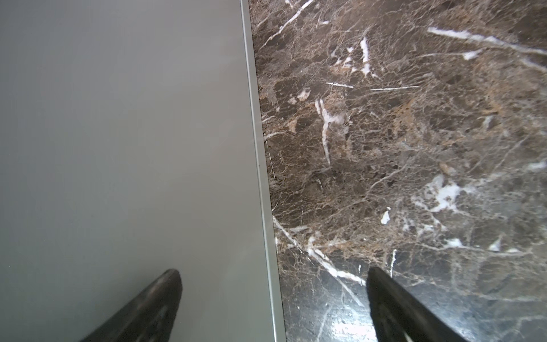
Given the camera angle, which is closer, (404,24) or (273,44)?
(404,24)

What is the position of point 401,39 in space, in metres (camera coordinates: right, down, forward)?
(0.125, -0.119, 0.186)

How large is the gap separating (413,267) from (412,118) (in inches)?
4.76

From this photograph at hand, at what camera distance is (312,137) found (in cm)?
21.3

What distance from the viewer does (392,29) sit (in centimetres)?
19.1

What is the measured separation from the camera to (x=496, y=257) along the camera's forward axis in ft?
0.457

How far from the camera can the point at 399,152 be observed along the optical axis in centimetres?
17.4

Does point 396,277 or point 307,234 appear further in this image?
point 307,234

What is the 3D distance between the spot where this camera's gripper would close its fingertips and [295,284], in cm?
12.4

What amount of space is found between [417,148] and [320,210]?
102mm

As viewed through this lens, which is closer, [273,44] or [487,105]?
[487,105]

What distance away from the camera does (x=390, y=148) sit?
178 mm

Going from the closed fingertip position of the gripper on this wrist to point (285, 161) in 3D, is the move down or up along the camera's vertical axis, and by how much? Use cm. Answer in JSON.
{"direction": "up", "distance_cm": 6.0}

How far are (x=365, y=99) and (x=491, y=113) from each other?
0.308 feet

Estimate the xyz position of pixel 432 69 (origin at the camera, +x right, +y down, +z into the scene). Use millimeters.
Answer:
(143, -85, 172)

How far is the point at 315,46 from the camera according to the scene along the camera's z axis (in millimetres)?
227

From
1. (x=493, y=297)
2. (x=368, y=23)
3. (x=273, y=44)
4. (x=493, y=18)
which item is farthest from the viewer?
(x=273, y=44)

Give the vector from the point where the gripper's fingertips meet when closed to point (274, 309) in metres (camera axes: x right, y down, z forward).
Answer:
(0.002, 0.085, 0.102)

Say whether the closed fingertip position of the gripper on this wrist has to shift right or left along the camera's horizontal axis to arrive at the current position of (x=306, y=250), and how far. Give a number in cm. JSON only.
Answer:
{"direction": "right", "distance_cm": 3.6}

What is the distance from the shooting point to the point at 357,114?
0.640 ft

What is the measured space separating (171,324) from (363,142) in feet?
0.633

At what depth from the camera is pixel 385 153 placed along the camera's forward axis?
17.9 cm

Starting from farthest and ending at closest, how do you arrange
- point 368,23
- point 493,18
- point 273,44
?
point 273,44
point 368,23
point 493,18

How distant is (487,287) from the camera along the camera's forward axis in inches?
5.48

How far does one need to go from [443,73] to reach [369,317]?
21.1 centimetres

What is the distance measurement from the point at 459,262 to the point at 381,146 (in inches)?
4.03

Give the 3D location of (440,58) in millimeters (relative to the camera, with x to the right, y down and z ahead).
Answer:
(149, -93, 170)
